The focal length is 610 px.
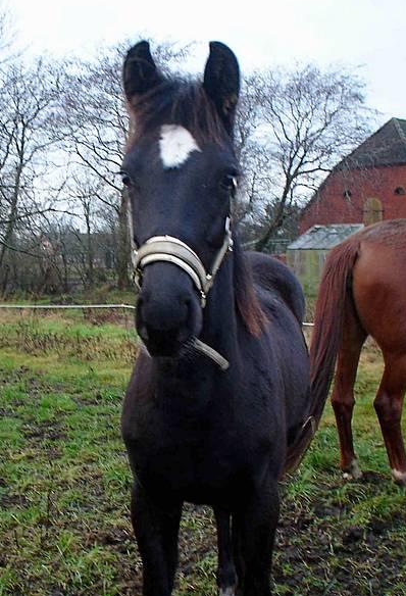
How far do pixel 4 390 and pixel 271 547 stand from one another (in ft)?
18.8

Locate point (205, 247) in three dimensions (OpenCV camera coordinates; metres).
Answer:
(0.01, -0.14, 1.71)

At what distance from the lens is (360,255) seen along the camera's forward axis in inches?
174

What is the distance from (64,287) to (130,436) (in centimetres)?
1938

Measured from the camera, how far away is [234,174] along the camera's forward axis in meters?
1.81

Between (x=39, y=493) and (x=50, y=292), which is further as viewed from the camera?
(x=50, y=292)

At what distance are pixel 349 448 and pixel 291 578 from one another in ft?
4.79

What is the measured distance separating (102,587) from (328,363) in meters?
2.05

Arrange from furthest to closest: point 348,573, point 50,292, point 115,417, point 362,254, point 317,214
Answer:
1. point 317,214
2. point 50,292
3. point 115,417
4. point 362,254
5. point 348,573

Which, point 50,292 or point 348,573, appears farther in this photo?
point 50,292

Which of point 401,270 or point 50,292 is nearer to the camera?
point 401,270

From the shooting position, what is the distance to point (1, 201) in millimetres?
13733

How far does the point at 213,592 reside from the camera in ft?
9.59

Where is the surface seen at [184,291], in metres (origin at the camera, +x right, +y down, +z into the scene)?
(-0.05, -0.02, 1.53)

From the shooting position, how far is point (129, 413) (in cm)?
210

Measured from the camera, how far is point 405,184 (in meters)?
28.7

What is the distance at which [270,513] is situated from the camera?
205 cm

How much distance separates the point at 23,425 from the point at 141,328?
4.66 m

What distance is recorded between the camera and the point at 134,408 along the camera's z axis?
207 centimetres

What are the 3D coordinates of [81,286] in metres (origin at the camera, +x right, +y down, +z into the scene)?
(-4.27, -0.41, 21.55)

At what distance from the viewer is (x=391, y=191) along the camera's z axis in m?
28.8

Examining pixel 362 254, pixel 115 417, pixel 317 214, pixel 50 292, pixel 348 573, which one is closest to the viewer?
pixel 348 573

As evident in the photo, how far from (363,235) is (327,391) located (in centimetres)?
120
